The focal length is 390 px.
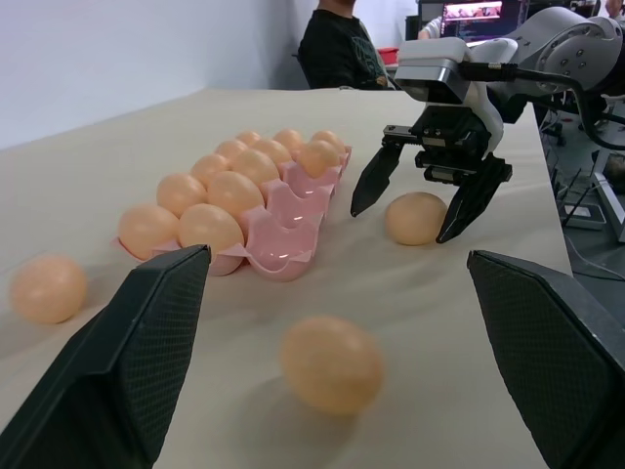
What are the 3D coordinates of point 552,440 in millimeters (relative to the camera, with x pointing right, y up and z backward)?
(43, -37, -68)

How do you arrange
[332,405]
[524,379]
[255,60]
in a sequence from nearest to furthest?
[524,379] < [332,405] < [255,60]

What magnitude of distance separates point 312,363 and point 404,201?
0.524 ft

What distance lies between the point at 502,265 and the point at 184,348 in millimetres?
73

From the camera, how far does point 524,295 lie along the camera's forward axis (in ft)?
0.254

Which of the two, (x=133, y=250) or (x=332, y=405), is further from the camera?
(x=133, y=250)

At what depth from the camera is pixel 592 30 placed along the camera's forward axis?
0.888 ft

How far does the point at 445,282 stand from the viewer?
24.2cm

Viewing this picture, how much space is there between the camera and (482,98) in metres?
0.268

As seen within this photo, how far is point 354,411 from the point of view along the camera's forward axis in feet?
0.519

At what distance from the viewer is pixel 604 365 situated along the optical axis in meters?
0.058

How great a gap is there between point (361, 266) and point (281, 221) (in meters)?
0.067

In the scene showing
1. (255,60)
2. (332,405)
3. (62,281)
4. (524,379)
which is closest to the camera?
(524,379)

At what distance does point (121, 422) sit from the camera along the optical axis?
0.199ft

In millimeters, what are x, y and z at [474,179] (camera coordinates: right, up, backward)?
(115, 40, -271)

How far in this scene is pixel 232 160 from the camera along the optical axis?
13.05 inches

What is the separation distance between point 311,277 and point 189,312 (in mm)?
171

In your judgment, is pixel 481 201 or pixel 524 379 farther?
pixel 481 201

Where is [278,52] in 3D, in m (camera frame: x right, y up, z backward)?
(-0.096, 0.540, -1.126)

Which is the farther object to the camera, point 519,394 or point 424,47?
point 424,47

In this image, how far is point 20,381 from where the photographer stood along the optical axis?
0.188 m

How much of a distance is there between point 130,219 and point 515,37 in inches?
12.26

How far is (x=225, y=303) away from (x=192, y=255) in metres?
0.150
